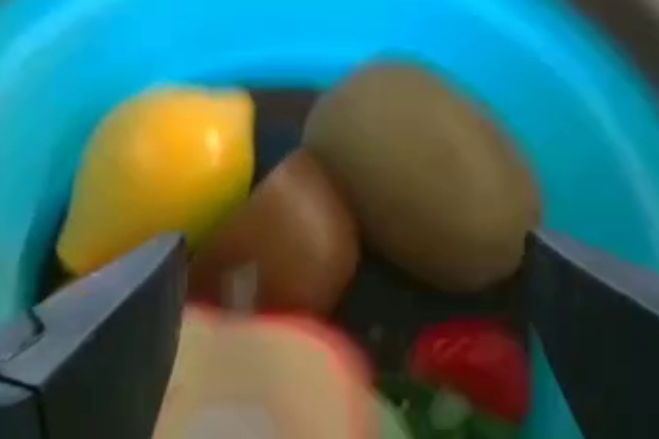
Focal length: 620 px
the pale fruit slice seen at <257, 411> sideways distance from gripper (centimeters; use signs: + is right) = -2.0
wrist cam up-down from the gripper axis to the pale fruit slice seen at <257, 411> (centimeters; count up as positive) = -3.2
